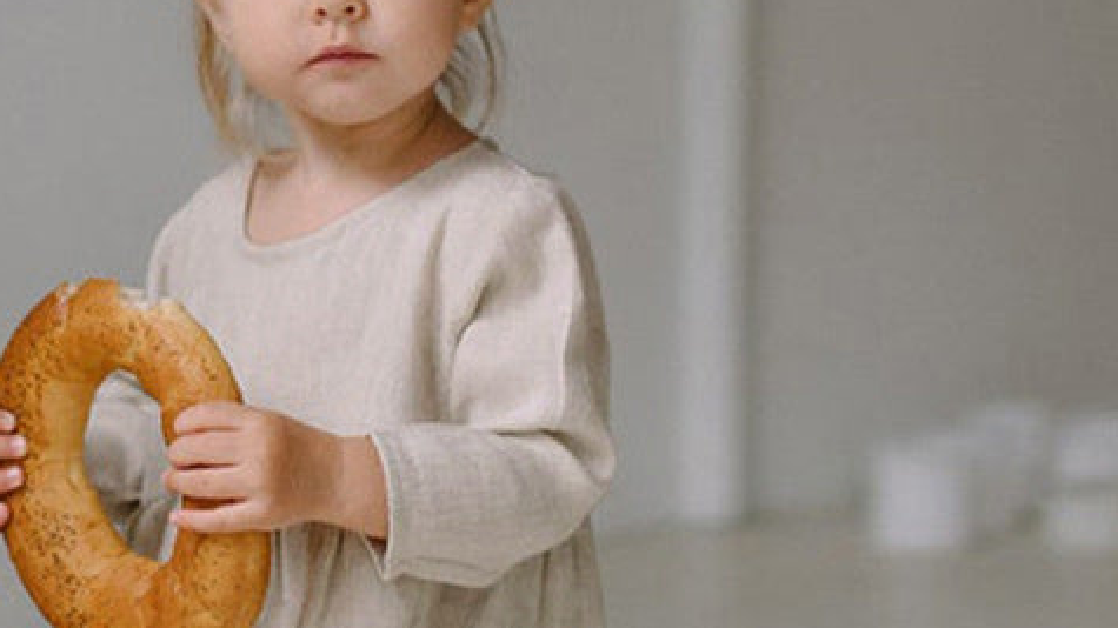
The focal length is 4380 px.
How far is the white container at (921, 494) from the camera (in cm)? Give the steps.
Endpoints: (923, 433), (923, 557)
Physical size ≈ 12.3 cm
Size in the image = 557 - 433 = 124 px
Depth = focal length · physical size / size in the image = 4380 · 12.3 / 124 = 434.5 cm
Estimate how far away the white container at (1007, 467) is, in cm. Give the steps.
Endpoints: (1005, 400), (1005, 534)
Physical size ≈ 13.8 cm
Size in the image = 534 - 400 = 134 px
Depth = focal length · physical size / size in the image = 4380 · 13.8 / 134 = 451.1 cm
